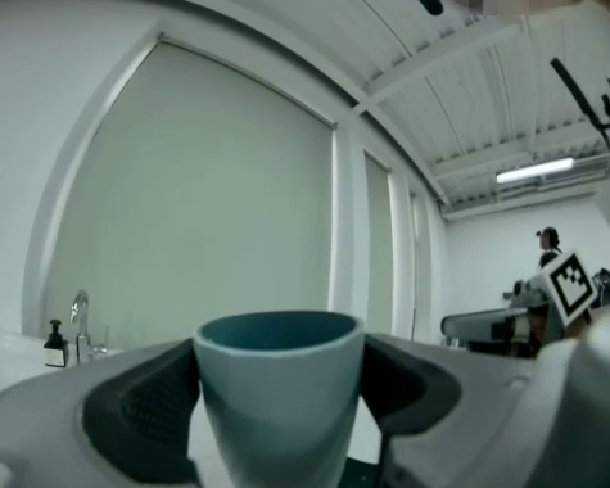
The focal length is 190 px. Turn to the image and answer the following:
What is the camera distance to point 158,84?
74.7cm

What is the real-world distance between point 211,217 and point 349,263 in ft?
3.40

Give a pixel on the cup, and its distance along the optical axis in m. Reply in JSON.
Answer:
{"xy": [279, 420], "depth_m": 0.059}

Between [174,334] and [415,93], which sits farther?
[415,93]

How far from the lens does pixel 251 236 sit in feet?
3.45

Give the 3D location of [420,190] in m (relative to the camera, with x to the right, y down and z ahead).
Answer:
(1.904, -0.853, 2.989)

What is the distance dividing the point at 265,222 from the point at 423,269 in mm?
2665

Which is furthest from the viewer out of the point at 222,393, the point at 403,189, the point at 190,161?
the point at 403,189

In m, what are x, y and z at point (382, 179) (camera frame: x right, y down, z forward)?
(1.004, -0.822, 2.418)

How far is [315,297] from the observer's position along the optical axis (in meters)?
1.33

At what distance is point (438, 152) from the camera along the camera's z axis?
8.361 feet

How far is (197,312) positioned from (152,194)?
2.000 ft

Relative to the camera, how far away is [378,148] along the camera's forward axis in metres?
2.19

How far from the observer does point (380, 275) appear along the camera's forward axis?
6.762 ft

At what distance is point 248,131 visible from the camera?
1.14m

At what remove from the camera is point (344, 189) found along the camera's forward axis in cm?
163.2

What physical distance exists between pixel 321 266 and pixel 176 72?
167.6cm

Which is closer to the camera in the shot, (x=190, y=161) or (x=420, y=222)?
(x=190, y=161)

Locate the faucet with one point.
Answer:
[80, 317]
